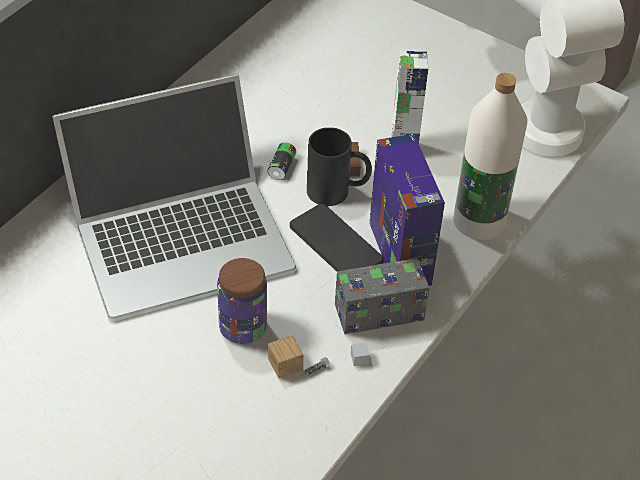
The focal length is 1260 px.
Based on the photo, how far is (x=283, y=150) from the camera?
84.95 inches

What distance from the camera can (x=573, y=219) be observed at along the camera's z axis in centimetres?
322.9

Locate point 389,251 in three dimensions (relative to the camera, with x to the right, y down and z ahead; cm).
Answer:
(11.0, 1.8, 199.7)

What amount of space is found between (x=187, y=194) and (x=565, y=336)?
4.017ft

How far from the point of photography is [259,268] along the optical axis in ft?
6.104

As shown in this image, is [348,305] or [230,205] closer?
[348,305]

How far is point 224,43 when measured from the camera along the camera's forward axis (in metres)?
2.390

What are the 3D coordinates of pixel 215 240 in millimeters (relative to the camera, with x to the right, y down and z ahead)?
(-169, 1, 2044)

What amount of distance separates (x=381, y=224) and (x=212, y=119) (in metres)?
0.329

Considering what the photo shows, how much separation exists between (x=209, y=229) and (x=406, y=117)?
0.383 meters

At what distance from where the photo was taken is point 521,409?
2.838m

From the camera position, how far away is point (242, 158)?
2113 millimetres

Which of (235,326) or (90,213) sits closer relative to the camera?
(235,326)

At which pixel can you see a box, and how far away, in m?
(381, 296), 1.892 m

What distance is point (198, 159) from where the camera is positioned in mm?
2087

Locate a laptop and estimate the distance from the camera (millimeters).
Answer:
(167, 195), 2091 millimeters

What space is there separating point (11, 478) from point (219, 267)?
46.7 cm

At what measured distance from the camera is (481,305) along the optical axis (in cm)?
303.2

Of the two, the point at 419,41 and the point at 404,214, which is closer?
the point at 404,214
